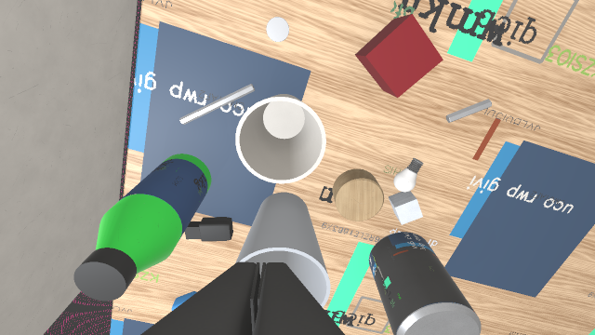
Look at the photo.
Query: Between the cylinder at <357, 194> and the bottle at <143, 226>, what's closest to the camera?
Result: The bottle
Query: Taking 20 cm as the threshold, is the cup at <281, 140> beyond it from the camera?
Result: Yes
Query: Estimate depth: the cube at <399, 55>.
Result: Around 22.9 cm
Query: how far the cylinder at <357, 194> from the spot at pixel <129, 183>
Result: Around 24.1 cm
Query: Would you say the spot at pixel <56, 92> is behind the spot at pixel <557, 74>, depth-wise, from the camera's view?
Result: Yes
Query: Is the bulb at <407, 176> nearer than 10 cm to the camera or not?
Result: No
